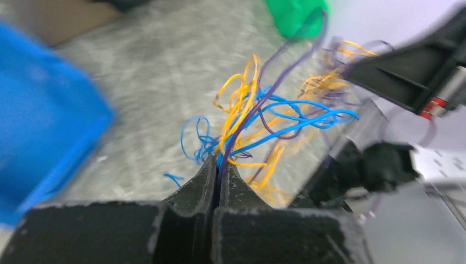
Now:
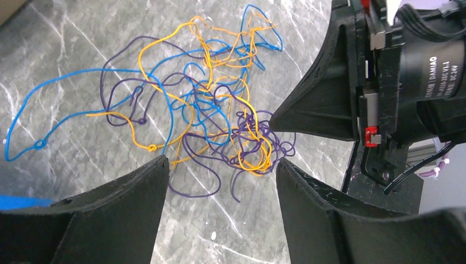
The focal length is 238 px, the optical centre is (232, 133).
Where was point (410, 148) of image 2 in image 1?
[348, 194]
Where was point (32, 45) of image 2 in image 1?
[131, 31]
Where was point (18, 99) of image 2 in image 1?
[112, 59]
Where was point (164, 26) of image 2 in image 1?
[212, 50]
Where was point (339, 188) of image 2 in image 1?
[290, 199]
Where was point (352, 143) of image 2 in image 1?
[309, 174]
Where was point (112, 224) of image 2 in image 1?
on the gripper
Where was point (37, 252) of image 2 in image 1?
on the gripper
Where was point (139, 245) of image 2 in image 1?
on the gripper
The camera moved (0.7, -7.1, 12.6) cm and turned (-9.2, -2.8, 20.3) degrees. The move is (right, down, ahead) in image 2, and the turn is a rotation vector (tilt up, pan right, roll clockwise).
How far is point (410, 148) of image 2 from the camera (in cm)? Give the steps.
In image 1: (348, 194)
Lens distortion: small
Without the rotation = (348, 194) rotated by (9.2, 2.8, -20.3) degrees = (368, 110)
Disparity in x = 368 − 410 = -42 px
Pixels from centre = 368 − 232 = 136 px
Depth = (focal length × move right − pixels from centre × move ahead) ÷ disparity = (238 × 0.7 − 136 × 12.6) ÷ (-42) = (166.6 − 1713.6) ÷ (-42) = -1547 ÷ (-42) = 36.8 cm
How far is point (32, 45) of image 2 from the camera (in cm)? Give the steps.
In image 1: (131, 31)
Lens distortion: small
Without the rotation = (131, 31) rotated by (9.2, 2.8, -20.3) degrees = (100, 29)
Disparity in x = 100 − 32 = 68 px
Pixels from centre = 100 − 232 = -132 px
Depth = (focal length × move right − pixels from centre × move ahead) ÷ disparity = (238 × 0.7 − (-132) × 12.6) ÷ 68 = (166.6 − (-1663.2)) ÷ 68 = 1829.8 ÷ 68 = 26.9 cm
